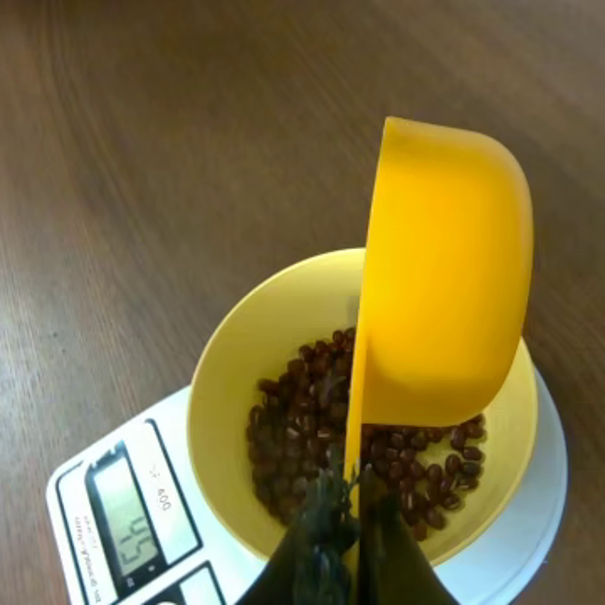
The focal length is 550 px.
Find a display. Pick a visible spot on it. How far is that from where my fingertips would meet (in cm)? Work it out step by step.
Where the fingertips would meet: pixel (353, 502), depth: about 9.5 cm
Display: pixel (126, 518), depth: about 24.1 cm
Forward = object depth - fingertip depth = 24.1 - 9.5 = 14.6 cm
Right of the fingertips: about -10.1 cm
Down from the fingertips: about 6.2 cm
Straight-line distance = sqrt(forward^2 + right^2 + down^2) = sqrt(14.6^2 + (-10.1)^2 + 6.2^2) = 18.8 cm
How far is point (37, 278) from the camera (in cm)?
34.9
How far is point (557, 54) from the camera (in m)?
0.400
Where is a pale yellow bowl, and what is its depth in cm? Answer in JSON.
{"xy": [301, 305], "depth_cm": 22.7}
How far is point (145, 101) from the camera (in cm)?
43.2
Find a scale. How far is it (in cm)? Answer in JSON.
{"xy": [148, 552], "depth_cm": 23.2}
